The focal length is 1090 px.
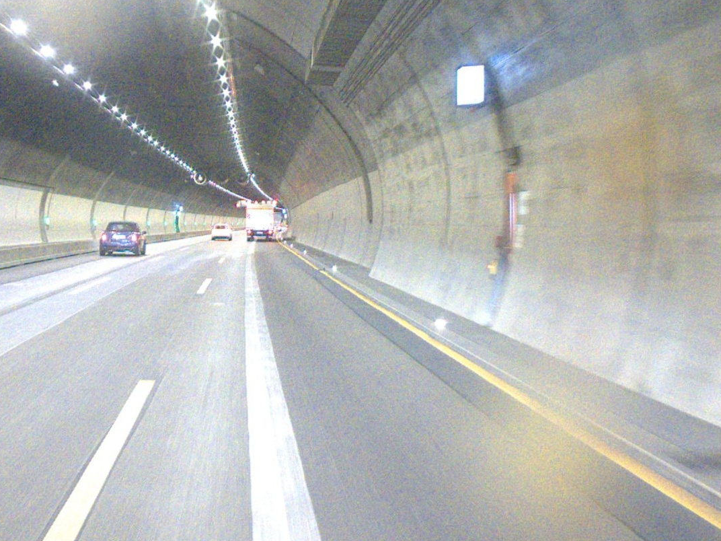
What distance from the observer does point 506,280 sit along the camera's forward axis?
1604cm

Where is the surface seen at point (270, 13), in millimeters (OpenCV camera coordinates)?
(-2239, -6109, 26822)

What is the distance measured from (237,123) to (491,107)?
51152 mm

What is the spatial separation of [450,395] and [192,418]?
8.11 ft

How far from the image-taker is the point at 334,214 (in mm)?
53466

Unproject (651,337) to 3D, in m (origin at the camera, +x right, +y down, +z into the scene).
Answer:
(2.58, 0.56, 9.96)

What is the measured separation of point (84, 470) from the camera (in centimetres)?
666

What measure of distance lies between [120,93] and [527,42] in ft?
146

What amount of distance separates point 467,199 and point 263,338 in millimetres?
5687

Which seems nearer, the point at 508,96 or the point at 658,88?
the point at 658,88

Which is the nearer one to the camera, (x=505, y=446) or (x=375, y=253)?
(x=505, y=446)

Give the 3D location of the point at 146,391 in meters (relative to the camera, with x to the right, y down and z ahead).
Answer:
(-1.94, 1.05, 9.79)

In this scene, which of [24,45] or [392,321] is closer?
[392,321]

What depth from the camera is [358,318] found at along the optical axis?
1780cm

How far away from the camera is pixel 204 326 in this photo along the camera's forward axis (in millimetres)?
15911

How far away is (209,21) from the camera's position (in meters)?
34.8

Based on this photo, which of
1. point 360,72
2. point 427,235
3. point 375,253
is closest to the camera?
point 427,235

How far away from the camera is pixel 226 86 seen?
50.9 metres

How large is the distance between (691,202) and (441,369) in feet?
10.8

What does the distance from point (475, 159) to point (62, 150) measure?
4771 cm

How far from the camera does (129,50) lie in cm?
4333

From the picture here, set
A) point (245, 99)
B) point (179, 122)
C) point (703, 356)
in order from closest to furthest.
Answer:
point (703, 356)
point (245, 99)
point (179, 122)

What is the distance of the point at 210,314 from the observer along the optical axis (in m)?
17.9
